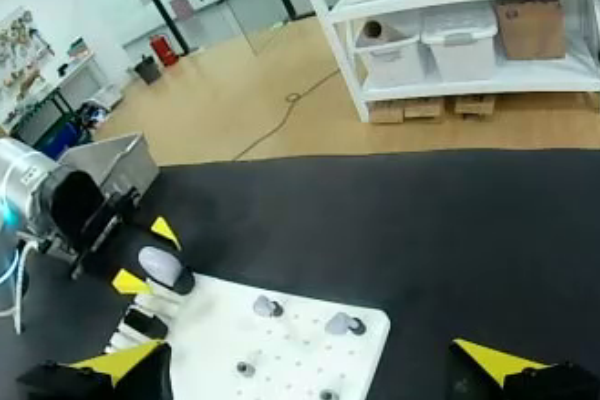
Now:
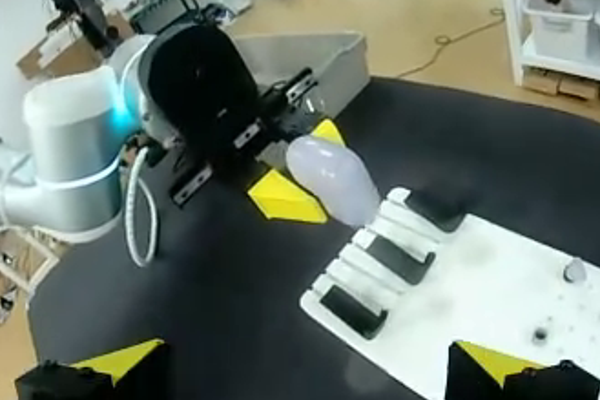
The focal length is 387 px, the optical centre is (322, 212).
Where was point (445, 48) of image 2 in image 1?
[296, 105]
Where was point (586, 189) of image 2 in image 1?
[308, 225]
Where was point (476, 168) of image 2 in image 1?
[219, 233]
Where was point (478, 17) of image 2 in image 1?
[326, 65]
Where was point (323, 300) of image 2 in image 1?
hidden
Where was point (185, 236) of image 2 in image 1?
[35, 334]
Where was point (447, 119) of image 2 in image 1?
[206, 193]
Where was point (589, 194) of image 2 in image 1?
[311, 229]
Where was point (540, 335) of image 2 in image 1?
[244, 368]
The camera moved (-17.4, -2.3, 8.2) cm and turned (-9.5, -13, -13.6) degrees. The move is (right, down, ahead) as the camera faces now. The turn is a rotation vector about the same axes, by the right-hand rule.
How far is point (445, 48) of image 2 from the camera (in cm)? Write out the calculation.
Same point in image 1: (296, 105)
Lens distortion: too large to triangulate
Estimated depth ≈ 200.2 cm
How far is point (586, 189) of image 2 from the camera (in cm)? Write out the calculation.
Same point in image 1: (308, 225)
Lens distortion: too large to triangulate
Estimated depth ≈ 31.0 cm
